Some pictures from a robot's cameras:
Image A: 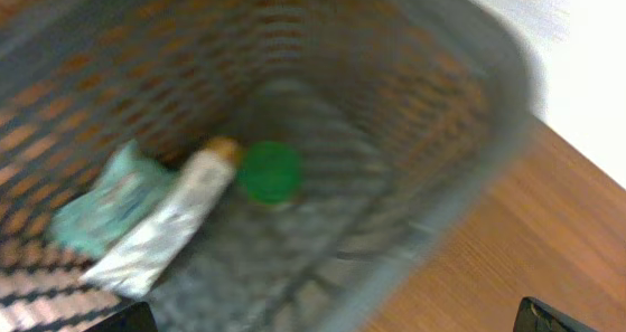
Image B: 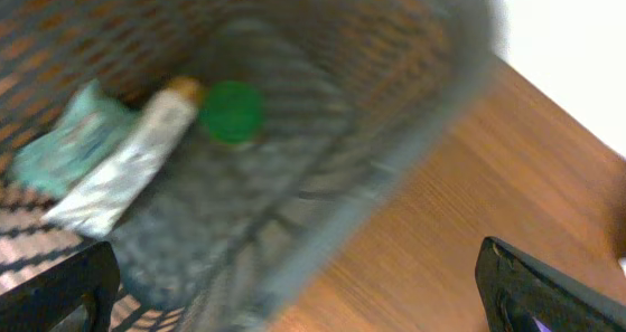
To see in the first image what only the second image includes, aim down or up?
down

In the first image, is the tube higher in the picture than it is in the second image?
no

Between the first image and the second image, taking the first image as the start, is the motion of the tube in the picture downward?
no

